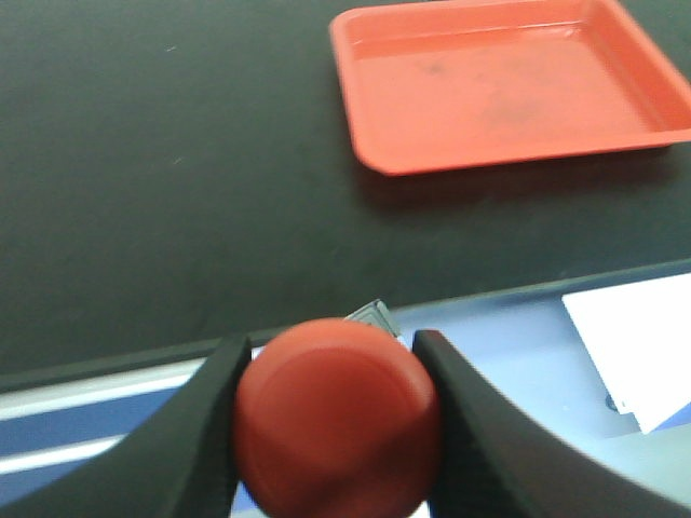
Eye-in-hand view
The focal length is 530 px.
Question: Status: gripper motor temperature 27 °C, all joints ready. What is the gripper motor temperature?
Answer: 27 °C

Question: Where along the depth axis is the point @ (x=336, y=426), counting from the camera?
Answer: 3.7 inches

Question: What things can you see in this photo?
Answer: A shallow tray, a round red object between two black gripper fingers, a white sheet, a small part of a grey object and a blue and white striped area.

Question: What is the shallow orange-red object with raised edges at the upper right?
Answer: An empty tray

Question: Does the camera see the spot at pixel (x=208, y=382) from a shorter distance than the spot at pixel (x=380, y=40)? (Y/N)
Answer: Y

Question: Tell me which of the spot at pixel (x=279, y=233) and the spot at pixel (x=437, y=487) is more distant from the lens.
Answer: The spot at pixel (x=279, y=233)

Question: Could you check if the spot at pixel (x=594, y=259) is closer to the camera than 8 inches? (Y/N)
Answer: N

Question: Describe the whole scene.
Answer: A gripper with two black fingers is at the bottom of the view, with a rounded red object between them. Beyond it is a dark flat surface with an empty orange-red tray at the upper right. Along the lower part there are blue and white stripes on the left, and a pale blue area with a white sheet on the right.

